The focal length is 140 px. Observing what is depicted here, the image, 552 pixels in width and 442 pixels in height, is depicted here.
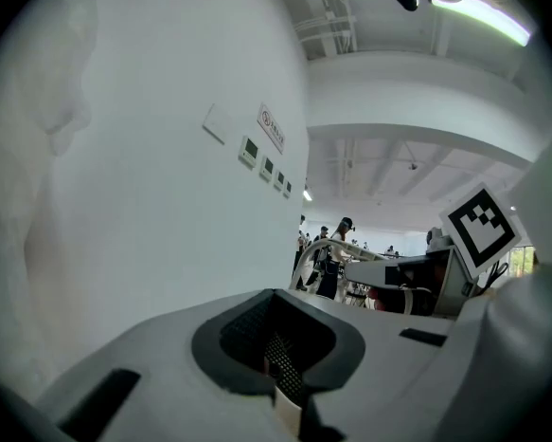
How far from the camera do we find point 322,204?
207.78 inches

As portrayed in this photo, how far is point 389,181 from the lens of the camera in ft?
11.51

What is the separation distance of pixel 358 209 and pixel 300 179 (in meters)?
4.63

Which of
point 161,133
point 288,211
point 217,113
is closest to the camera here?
point 161,133

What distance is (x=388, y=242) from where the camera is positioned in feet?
13.88

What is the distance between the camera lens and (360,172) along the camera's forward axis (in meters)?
3.67

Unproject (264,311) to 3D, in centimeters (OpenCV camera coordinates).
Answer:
(-0.8, 6.4, 9.1)

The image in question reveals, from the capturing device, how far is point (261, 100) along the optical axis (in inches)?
19.26

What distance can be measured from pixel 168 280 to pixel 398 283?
0.39 m

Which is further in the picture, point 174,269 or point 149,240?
point 174,269

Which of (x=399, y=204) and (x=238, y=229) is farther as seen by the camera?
(x=399, y=204)

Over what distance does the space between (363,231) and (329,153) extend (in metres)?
2.99

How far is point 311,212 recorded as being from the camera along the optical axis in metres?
5.30

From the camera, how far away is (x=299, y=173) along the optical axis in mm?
1022

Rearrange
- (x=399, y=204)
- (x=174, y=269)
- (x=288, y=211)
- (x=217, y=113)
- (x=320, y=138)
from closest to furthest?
(x=174, y=269), (x=217, y=113), (x=288, y=211), (x=320, y=138), (x=399, y=204)

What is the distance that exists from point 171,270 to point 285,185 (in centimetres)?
67.7

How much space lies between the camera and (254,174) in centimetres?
51.8

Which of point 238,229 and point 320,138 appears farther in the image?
point 320,138

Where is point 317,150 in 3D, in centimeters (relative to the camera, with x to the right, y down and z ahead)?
(104.5, -175.6, 328.4)

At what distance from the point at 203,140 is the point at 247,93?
293mm

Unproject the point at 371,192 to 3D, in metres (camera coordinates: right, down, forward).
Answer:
(3.218, -0.965, 4.277)

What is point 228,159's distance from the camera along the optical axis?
0.39 meters

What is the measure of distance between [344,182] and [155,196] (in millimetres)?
5090
